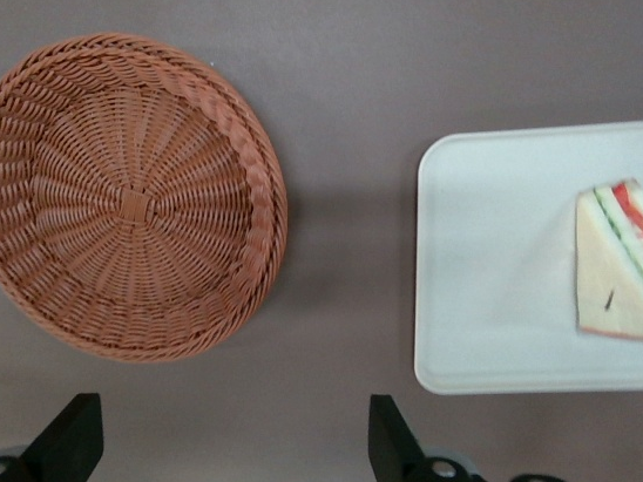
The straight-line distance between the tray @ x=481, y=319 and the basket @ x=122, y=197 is 37.9 cm.
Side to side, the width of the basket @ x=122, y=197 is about 28.9 cm.
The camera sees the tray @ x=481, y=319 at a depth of 46.2 cm.
